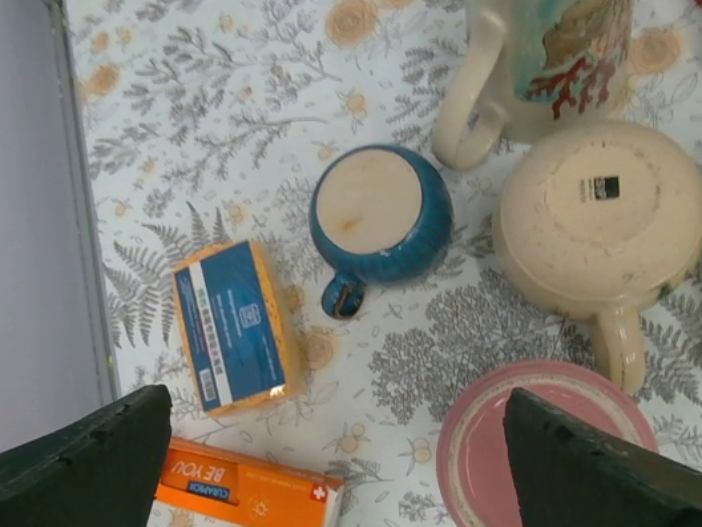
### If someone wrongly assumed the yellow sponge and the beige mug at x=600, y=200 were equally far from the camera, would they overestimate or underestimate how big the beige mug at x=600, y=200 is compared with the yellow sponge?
Overestimate

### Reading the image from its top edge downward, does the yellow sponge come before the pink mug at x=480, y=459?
Yes

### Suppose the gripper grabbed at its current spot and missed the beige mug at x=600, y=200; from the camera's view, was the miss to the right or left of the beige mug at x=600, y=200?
Left

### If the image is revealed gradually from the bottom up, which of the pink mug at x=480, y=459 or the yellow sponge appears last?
The yellow sponge

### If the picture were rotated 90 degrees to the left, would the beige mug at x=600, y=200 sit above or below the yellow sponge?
Above

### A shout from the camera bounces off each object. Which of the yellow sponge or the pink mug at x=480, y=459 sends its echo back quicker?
The pink mug

